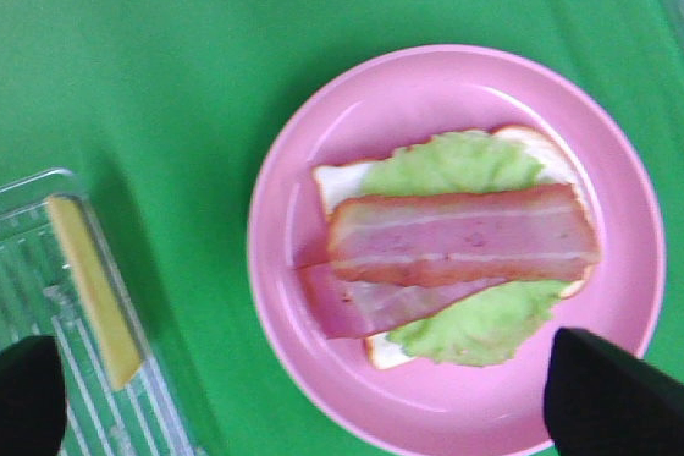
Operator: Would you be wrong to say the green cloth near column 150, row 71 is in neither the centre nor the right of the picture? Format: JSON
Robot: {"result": "no"}
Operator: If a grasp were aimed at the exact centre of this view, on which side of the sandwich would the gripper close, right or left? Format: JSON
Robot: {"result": "left"}
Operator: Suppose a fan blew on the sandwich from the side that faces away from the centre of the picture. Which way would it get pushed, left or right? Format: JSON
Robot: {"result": "left"}
